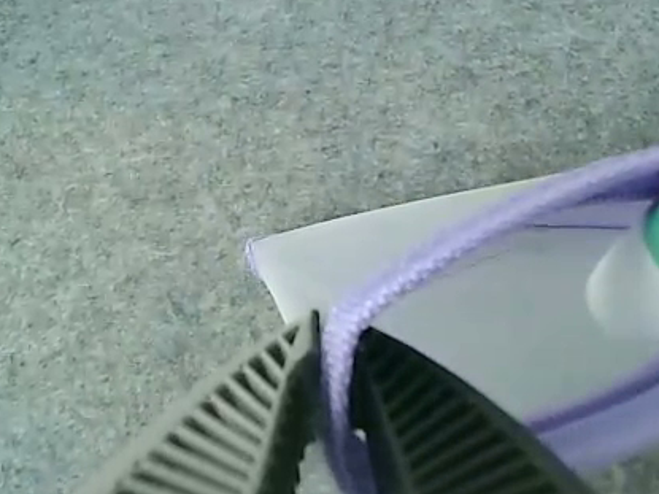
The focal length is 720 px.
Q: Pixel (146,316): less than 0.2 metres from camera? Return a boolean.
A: False
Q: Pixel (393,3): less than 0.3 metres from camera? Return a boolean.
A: False
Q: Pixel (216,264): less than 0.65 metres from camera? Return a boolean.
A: True
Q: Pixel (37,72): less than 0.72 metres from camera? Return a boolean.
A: True
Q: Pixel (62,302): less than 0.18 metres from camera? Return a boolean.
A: False
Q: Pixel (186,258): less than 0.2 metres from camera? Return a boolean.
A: False
